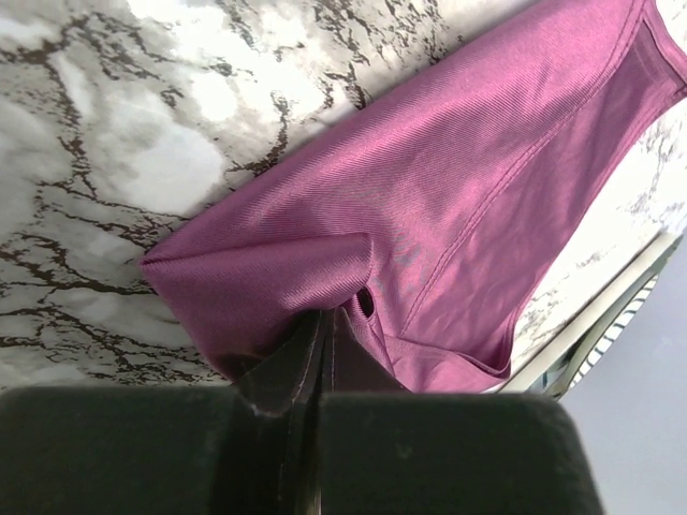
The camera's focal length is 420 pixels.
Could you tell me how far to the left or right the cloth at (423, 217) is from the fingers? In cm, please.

3.6 right

